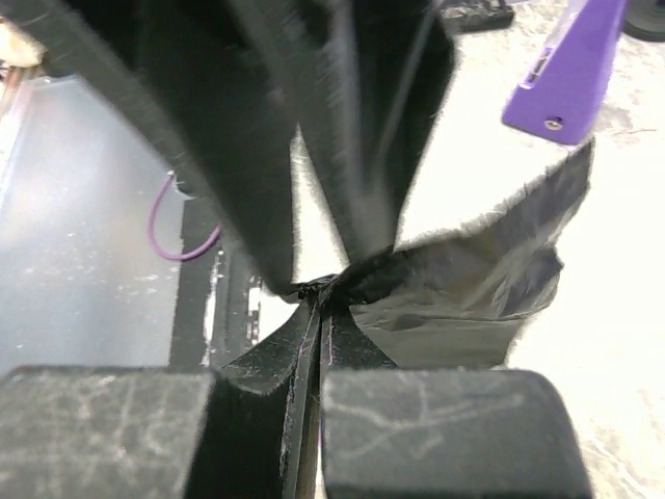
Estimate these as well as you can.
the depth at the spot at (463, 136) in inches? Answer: 23.0 inches
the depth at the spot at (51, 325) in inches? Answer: 22.8 inches
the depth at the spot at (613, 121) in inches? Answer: 21.7 inches
